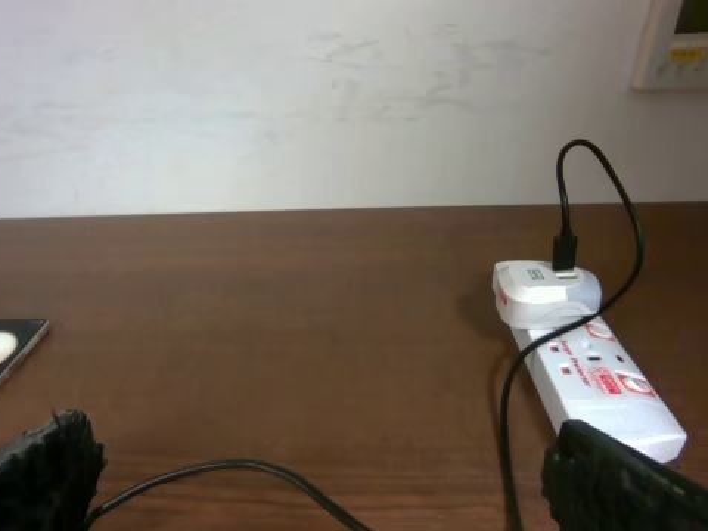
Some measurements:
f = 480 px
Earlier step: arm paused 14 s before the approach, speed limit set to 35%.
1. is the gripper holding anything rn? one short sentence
Nothing is clearly gripped between the open fingers.
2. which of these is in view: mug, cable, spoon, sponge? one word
cable
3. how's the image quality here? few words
a bit soft, indoor light, still readable
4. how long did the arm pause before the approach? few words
14 s
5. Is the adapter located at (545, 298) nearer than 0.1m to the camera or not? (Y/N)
N
